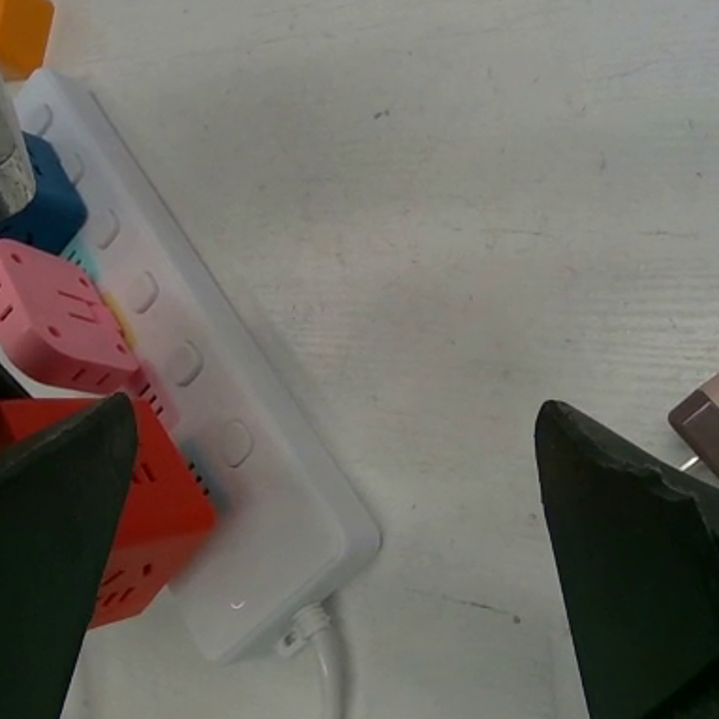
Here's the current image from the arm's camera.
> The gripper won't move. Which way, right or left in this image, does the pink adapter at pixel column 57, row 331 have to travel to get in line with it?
Right
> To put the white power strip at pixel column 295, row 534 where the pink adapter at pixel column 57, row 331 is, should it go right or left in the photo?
Left
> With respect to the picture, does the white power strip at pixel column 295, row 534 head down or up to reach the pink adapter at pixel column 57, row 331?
Up
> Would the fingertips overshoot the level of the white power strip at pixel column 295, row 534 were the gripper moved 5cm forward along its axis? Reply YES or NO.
YES
